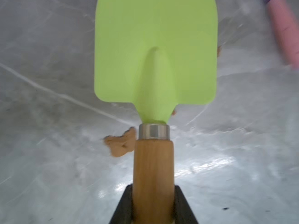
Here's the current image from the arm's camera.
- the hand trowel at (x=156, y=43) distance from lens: 9.3 cm
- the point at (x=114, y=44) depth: 9.5 cm
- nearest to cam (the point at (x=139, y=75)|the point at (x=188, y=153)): The point at (x=139, y=75)
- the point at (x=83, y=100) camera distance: 21.6 cm
